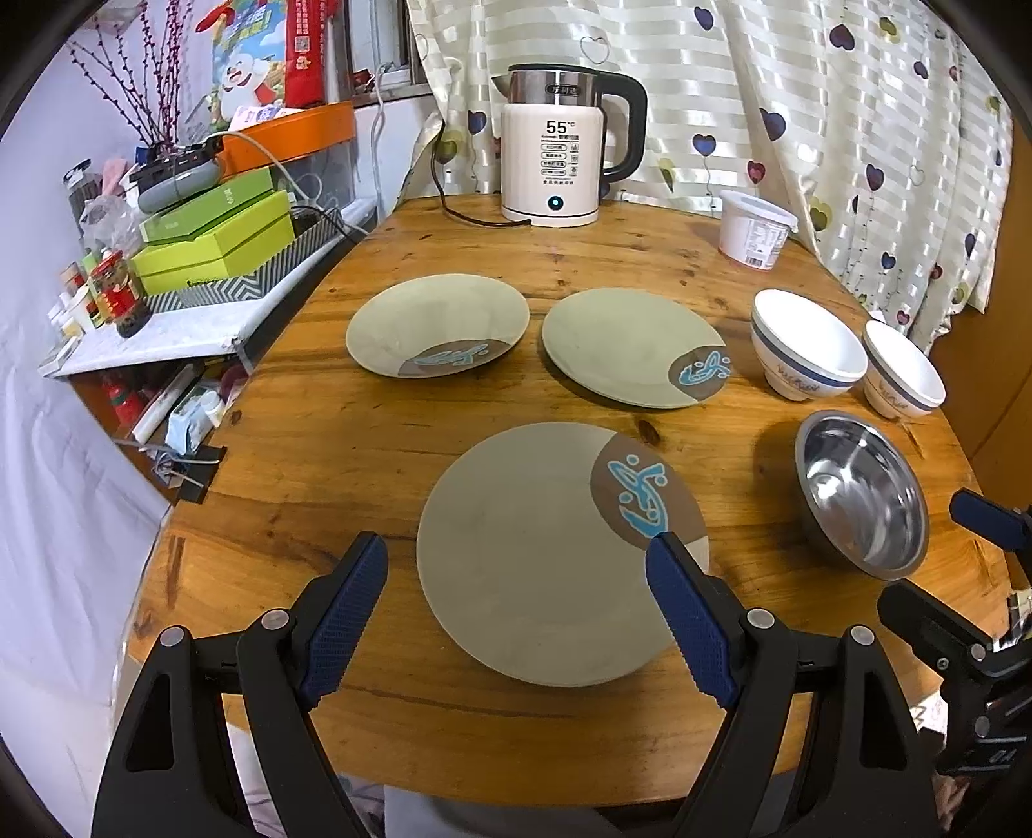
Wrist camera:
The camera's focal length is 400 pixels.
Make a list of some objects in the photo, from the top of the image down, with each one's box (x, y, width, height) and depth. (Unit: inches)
1. white electric kettle: [501, 64, 146, 163]; 17.2 in
2. orange box: [218, 101, 138, 78]; 16.0 in
3. green box: [133, 191, 162, 104]; 14.6 in
4. white plastic tub: [720, 191, 78, 80]; 15.6 in
5. beige plate: [346, 274, 184, 104]; 12.4 in
6. beige plate: [542, 288, 189, 121]; 11.7 in
7. white bowl: [751, 289, 117, 112]; 10.8 in
8. beige plate: [417, 422, 292, 265]; 7.8 in

